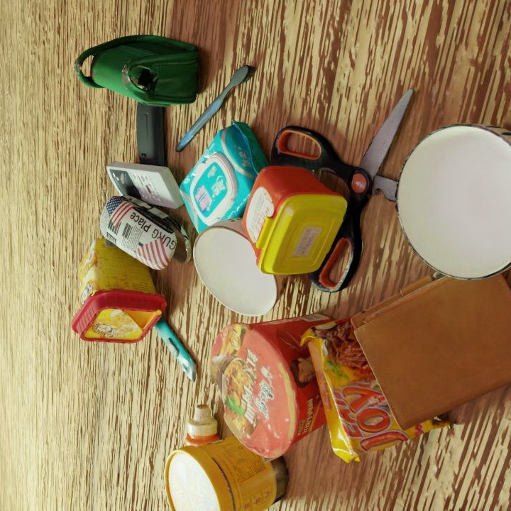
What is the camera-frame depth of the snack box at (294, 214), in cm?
63.2
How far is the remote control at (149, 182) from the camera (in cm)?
90.1
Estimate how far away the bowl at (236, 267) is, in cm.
72.1
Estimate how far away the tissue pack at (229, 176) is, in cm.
75.0
